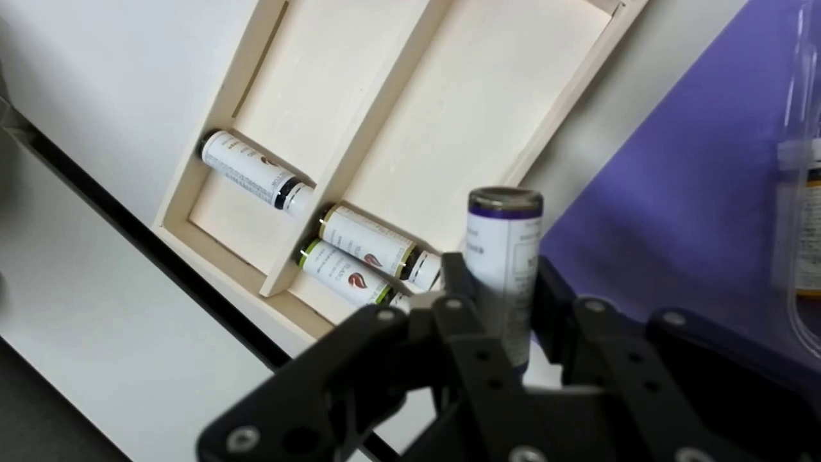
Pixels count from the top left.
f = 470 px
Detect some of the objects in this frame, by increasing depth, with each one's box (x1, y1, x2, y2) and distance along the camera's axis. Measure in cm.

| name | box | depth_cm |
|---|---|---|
| purple sheet | [541, 0, 821, 368] | 25.8 |
| wooden divided tray | [155, 0, 647, 338] | 28.7 |

